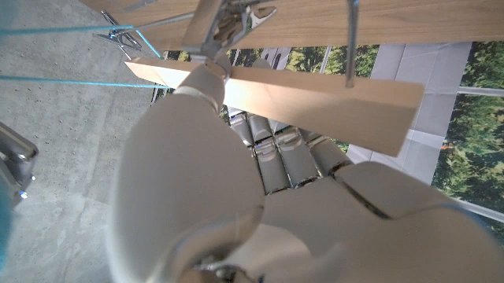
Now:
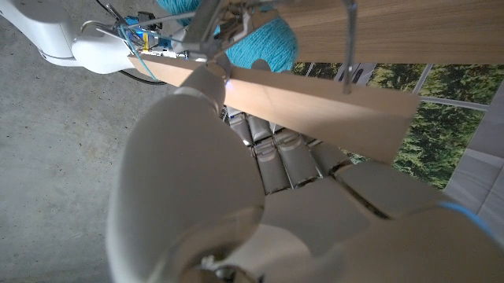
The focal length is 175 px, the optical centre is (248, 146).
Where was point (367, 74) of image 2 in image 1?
[284, 58]
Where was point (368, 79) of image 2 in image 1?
[285, 63]
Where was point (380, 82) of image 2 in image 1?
[295, 65]
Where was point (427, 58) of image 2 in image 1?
[326, 41]
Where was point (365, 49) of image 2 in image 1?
[278, 35]
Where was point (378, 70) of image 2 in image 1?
[292, 54]
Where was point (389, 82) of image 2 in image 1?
[302, 64]
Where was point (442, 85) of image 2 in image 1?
[339, 64]
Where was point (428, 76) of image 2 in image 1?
[329, 57]
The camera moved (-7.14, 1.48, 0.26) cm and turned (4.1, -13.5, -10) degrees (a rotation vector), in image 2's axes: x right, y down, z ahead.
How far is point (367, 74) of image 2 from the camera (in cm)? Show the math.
Match in image 1: (284, 58)
Lens distortion: small, but non-square pixels can throw off triangulation
Depth by eye ≈ 52.1 cm
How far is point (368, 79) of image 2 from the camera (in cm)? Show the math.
Match in image 1: (285, 63)
Lens distortion: small, but non-square pixels can throw off triangulation
Depth by eye ≈ 51.5 cm
